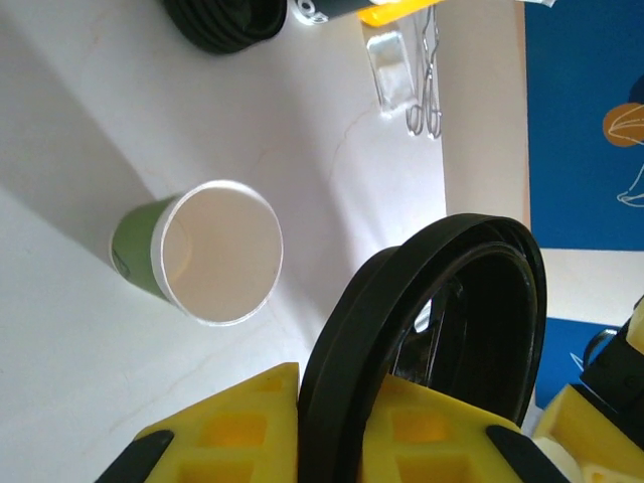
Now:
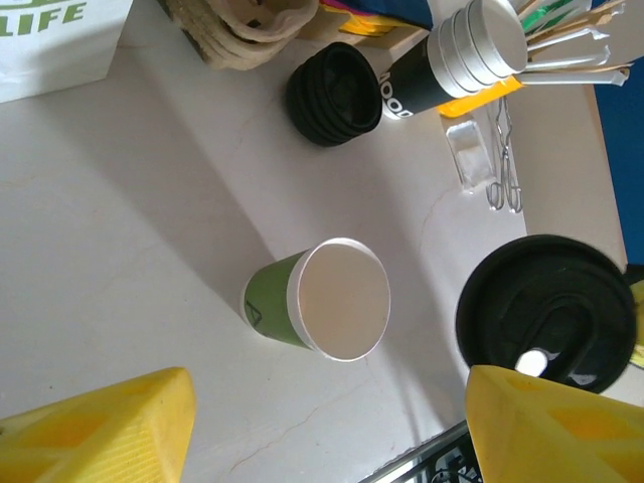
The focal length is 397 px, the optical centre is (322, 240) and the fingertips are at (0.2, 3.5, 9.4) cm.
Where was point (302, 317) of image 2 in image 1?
[167, 279]
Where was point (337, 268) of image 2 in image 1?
[217, 215]
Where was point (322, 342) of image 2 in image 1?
[196, 305]
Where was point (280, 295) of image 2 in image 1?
[145, 250]
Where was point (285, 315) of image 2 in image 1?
[151, 274]
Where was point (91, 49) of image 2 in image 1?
out of view
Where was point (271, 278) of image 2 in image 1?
[137, 227]
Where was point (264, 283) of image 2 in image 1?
[130, 232]
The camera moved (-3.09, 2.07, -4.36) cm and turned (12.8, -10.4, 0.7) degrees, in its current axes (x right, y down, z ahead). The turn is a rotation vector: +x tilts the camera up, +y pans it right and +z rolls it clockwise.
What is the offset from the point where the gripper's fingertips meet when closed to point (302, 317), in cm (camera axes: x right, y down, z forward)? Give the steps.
Match in image 1: (167, 279)
Lens distortion: small
Corrected for the turn = (167, 279) rotated by (-12.8, 10.4, -0.7) degrees = (241, 369)
Shift in x = 241 - 302 = -61 px
Pixels from centre = 241 - 322 = -81 px
Depth = (focal length · move right - pixels from centre · move ahead) / shift = (397 · (-3.09) - (-81) · (-4.36)) / (-61) = (-1226.73 - 353.16) / (-61) = -1579.89 / (-61) = 25.9 cm
Right of the camera = (x - centre x) · depth / focal length = (302 - 322) · 25.9 / 397 = -1.3 cm
Down from the camera = (y - centre y) · depth / focal length = (317 - 240) · 25.9 / 397 = 5.0 cm
From the fingertips = (right, down, depth) - fingertips = (-1.3, 5.0, 25.9) - (0.2, 3.5, 9.4) = (-1.5, 1.5, 16.5) cm
Would closing now pinch that exact spot? no
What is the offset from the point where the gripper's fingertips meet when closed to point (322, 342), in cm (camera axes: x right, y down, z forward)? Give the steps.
Match in image 1: (196, 305)
Lens distortion: small
Corrected for the turn = (196, 305) rotated by (-12.8, 10.4, -0.7) degrees = (268, 398)
Shift in y = 398 - 342 = 56 px
Pixels from centre = 398 - 240 = 158 px
Depth = (focal length · move down - pixels from centre · move ahead) / shift = (397 · 2.07 - 158 · (-4.36)) / 56 = (821.79 - (-688.88)) / 56 = 1510.67 / 56 = 27.0 cm
Right of the camera = (x - centre x) · depth / focal length = (322 - 322) · 27.0 / 397 = 0.0 cm
Down from the camera = (y - centre y) · depth / focal length = (342 - 240) · 27.0 / 397 = 6.9 cm
From the fingertips = (right, down, depth) - fingertips = (0.0, 6.9, 27.0) - (0.2, 3.5, 9.4) = (-0.2, 3.4, 17.6) cm
Would closing now pinch that exact spot? no
